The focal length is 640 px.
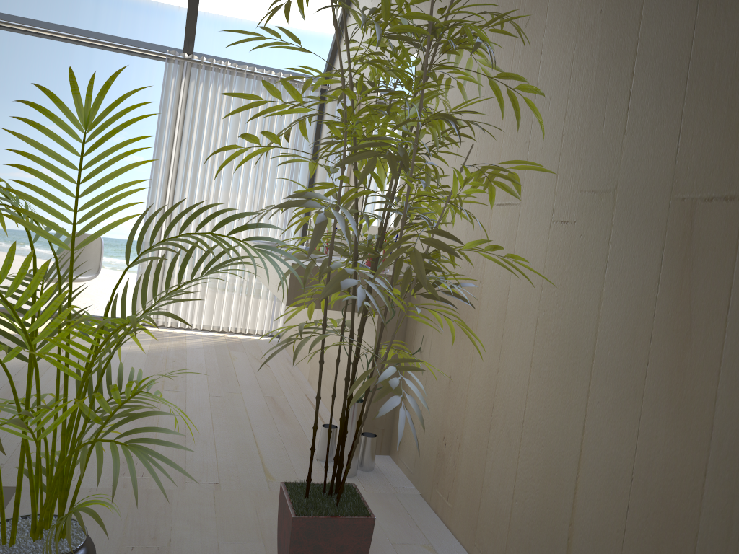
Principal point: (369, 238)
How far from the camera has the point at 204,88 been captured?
193 inches

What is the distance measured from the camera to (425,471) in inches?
93.1

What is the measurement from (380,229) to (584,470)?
748 mm

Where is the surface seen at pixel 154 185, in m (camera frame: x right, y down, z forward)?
(-1.61, -0.40, 4.79)

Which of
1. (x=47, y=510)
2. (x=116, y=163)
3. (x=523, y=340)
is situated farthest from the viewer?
(x=116, y=163)

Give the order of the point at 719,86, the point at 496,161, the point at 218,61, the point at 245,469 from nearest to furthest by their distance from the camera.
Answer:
the point at 719,86
the point at 496,161
the point at 245,469
the point at 218,61

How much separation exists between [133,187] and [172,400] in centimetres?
1237

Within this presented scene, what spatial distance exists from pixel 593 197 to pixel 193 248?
0.99 metres

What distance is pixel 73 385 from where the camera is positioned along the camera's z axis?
3.14 meters

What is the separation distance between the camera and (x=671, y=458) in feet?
4.09

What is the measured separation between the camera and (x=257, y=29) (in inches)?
589

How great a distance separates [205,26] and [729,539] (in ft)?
50.3

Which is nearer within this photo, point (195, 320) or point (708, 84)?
point (708, 84)

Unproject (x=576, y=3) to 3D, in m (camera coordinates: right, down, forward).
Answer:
(0.58, -0.66, 1.79)

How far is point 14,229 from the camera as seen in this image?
13666 millimetres

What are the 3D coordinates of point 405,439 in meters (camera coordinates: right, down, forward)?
(0.15, 0.82, 2.60)

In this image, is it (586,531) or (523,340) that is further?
(523,340)

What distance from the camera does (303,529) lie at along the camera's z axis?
4.82 feet

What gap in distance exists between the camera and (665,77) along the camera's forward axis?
140 cm

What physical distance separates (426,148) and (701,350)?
0.70m

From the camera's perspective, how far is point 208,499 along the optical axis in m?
2.09

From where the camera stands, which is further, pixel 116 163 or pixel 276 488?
pixel 116 163

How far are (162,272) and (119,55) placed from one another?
1115 cm
